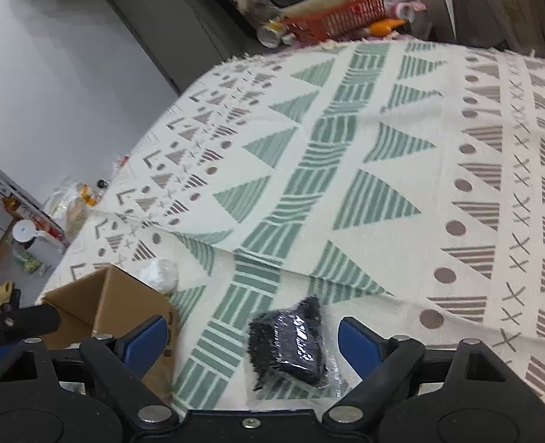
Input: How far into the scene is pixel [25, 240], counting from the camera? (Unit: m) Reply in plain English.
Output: Maybe 1.164 m.
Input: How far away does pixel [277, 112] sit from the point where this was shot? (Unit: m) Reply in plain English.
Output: I'd estimate 0.452 m.
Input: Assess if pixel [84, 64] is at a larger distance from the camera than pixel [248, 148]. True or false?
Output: True
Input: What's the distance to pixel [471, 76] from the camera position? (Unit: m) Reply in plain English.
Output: Looks like 0.325 m.
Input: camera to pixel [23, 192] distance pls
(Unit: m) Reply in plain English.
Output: 1.105 m from the camera.
